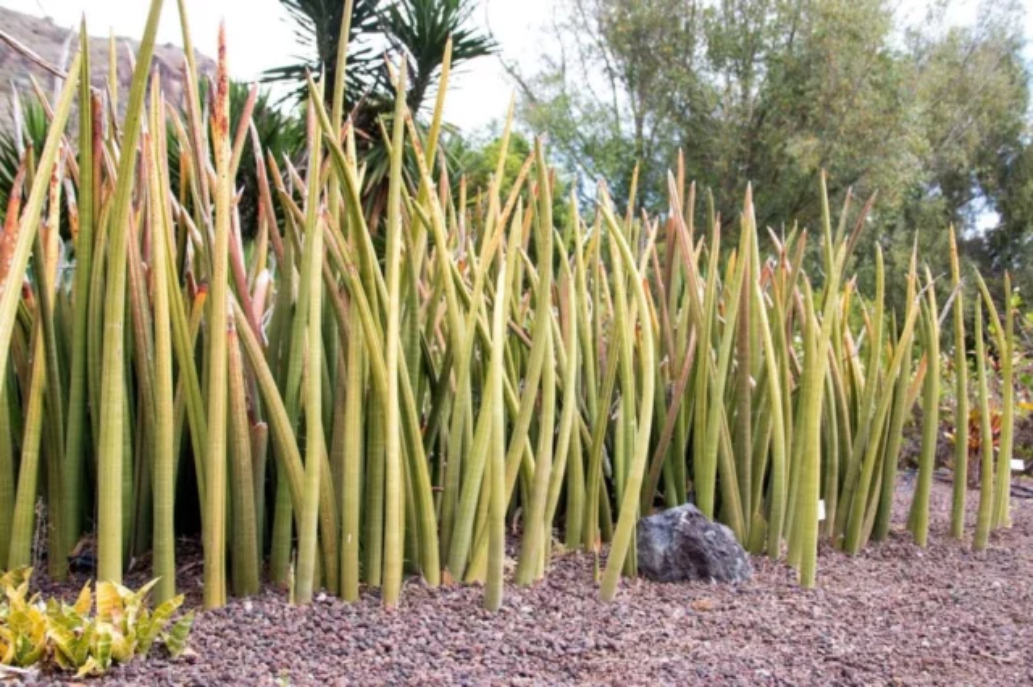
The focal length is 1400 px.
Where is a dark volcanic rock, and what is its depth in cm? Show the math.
Location: (690, 549)
Opposite edges: (638, 536), (752, 570)
Size in pixels = √((752 - 638)² + (570 - 536)²) = 119 px
Physical size ≈ 35.0 cm
Depth = focal length · physical size / size in pixels = 1400 · 35.0 / 119 = 411.8 cm
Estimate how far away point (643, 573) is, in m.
4.147
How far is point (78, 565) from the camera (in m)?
3.642
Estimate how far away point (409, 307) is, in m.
3.701
